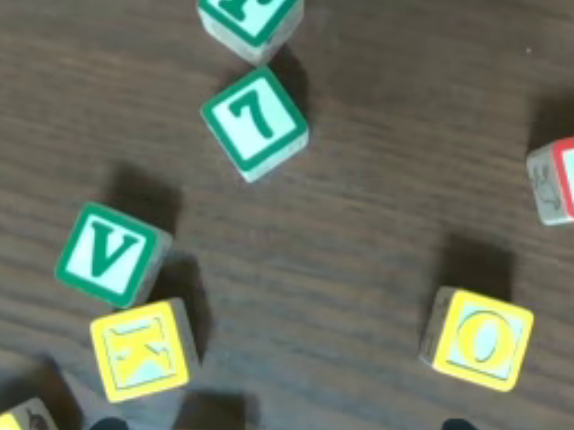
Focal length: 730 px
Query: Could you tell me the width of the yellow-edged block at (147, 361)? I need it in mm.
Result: Around 34 mm.
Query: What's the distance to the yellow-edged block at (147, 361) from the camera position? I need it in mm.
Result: Around 259 mm.
